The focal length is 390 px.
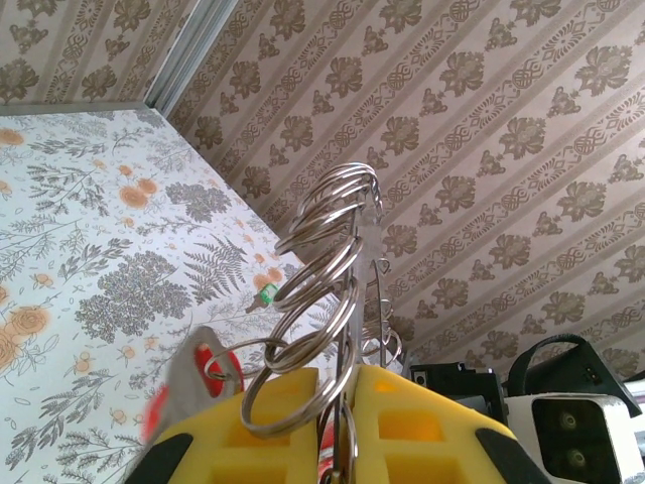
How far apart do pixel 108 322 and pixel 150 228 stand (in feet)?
0.557

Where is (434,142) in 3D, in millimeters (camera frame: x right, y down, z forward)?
(187, -172, 673)

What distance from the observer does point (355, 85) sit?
2.236 feet

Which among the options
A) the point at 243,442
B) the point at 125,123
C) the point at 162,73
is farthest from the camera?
the point at 162,73

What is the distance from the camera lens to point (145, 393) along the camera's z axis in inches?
16.23

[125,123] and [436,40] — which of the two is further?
[125,123]

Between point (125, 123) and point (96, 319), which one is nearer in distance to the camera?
point (96, 319)

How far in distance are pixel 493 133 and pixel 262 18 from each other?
17.70 inches

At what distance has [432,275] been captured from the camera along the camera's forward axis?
0.753 m

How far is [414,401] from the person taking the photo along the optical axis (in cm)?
7.3

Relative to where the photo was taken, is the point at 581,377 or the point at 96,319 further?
the point at 96,319

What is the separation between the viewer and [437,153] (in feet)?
2.221

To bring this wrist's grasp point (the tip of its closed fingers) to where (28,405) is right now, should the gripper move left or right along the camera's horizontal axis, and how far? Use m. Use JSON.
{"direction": "left", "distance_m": 0.261}

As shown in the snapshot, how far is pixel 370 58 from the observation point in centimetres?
66.1

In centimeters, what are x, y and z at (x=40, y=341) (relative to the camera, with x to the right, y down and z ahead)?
(-27.7, 9.6, 37.7)

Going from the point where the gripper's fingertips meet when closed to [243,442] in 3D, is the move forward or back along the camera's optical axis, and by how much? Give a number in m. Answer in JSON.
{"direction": "back", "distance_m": 0.025}

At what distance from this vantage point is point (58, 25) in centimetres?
52.2

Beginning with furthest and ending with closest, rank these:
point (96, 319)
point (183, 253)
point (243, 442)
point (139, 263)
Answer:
1. point (183, 253)
2. point (139, 263)
3. point (96, 319)
4. point (243, 442)

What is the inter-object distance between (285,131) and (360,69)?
7.07 inches

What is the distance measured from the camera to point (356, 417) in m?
0.069

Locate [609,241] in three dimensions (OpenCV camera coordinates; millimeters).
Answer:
(465, -2, 637)

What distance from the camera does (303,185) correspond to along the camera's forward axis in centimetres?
77.6

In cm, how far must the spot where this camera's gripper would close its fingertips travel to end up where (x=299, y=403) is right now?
2.1

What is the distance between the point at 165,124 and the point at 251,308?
0.412 metres

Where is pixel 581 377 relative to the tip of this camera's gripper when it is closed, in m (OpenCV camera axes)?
(0.180, 0.062, 0.183)

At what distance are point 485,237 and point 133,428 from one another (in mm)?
600

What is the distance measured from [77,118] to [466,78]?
0.615m
